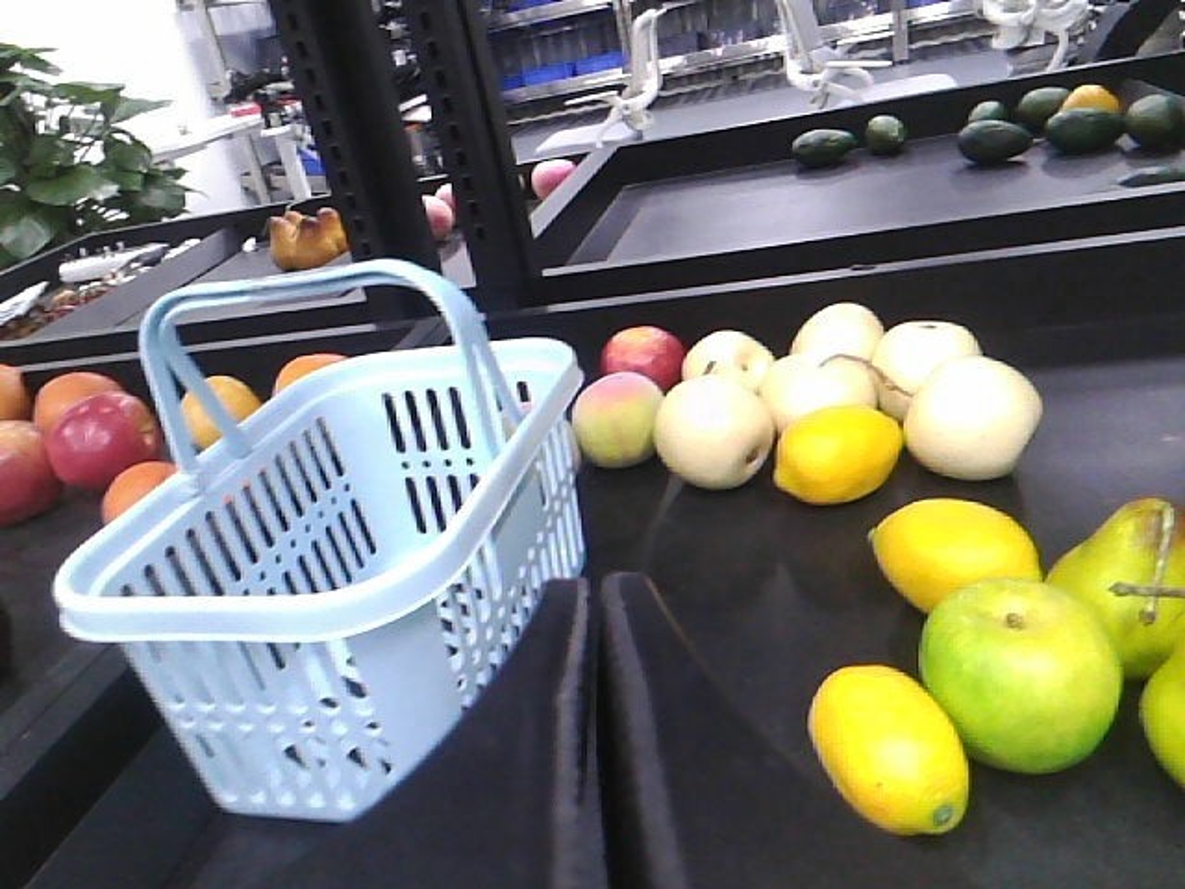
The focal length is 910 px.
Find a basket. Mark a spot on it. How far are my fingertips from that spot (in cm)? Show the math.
Where the fingertips would meet: pixel (589, 644), depth: about 12.0 cm
Basket: pixel (350, 612), depth: about 35.5 cm
Forward = object depth - fingertip depth = 35.5 - 12.0 = 23.5 cm
Right of the fingertips: about -9.2 cm
Down from the fingertips: about 4.6 cm
Distance = sqrt(forward^2 + right^2 + down^2) = sqrt(23.5^2 + (-9.2)^2 + 4.6^2) = 25.7 cm
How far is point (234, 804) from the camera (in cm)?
46.5
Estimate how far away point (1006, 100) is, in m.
1.441
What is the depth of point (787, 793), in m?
0.071
